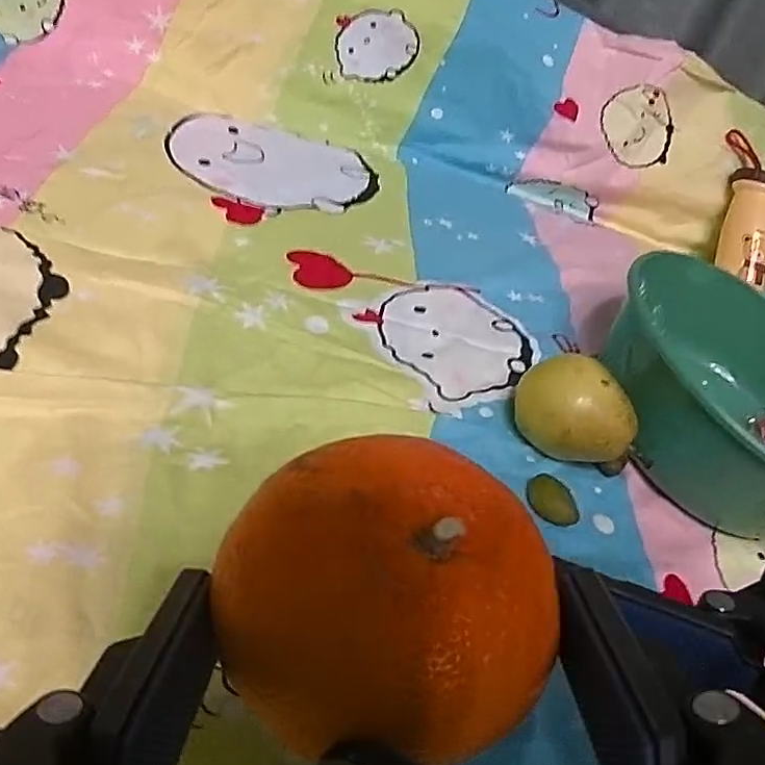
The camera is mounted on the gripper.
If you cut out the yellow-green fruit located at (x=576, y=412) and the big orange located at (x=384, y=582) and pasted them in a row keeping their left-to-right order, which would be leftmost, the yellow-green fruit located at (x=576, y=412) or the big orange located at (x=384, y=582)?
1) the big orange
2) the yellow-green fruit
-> 1
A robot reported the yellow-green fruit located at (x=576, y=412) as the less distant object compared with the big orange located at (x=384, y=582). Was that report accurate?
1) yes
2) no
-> 2
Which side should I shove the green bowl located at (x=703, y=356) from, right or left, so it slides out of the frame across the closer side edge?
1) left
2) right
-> 1
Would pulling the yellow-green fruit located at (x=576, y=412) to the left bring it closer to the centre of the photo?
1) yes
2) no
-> 1
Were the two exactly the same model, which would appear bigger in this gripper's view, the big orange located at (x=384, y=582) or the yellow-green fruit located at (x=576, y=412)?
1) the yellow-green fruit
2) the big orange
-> 2
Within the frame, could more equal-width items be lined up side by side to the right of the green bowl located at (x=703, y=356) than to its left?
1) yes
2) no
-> 2
